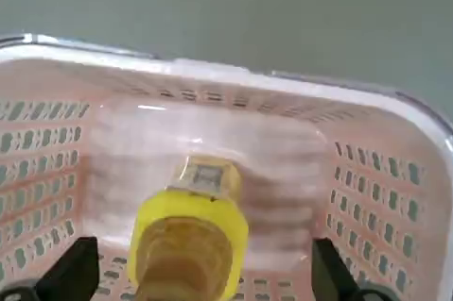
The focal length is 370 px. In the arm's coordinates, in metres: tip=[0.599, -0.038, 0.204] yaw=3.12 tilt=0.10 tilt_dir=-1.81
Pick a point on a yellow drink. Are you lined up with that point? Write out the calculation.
Yellow drink: at (188, 247)
Spot straight below the gripper: (209, 228)
Error right in the image ≈ -0.009 m
Error up in the image ≈ -0.004 m
Image right, in the arm's axes = (cos(yaw), sin(yaw)) = (cos(3.12), sin(3.12)) = (-1.000, 0.022)
Image up, in the arm's axes = (-sin(yaw), cos(yaw)) = (-0.022, -1.000)
Move = error right × image right + error up × image up = -0.009 × (-1.000, 0.022) + (-0.004) × (-0.022, -1.000) = (0.009, 0.004) m
Target = tip + move = (0.599, -0.038) + (0.009, 0.004) = (0.608, -0.034) m
Distance to move = √(0.009² + 0.004²) = 0.010 m
Lined up (within 0.02 m)? 0.010 < 0.02, so yes
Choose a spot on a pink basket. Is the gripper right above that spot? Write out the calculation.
Pink basket: at (395, 177)
Spot straight below the gripper: (209, 228)
Error right in the image ≈ 0.118 m
Error up in the image ≈ 0.015 m
Image right, in the arm's axes = (cos(yaw), sin(yaw)) = (cos(3.12), sin(3.12)) = (-1.000, 0.022)
Image up, in the arm's axes = (-sin(yaw), cos(yaw)) = (-0.022, -1.000)
Move = error right × image right + error up × image up = 0.118 × (-1.000, 0.022) + 0.015 × (-0.022, -1.000) = (-0.118, -0.012) m
Target = tip + move = (0.599, -0.038) + (-0.118, -0.012) = (0.481, -0.050) m
Distance to move = √((-0.118)² + (-0.012)²) = 0.119 m
Lined up (within 0.02 m)? 0.119 ≥ 0.02, so no
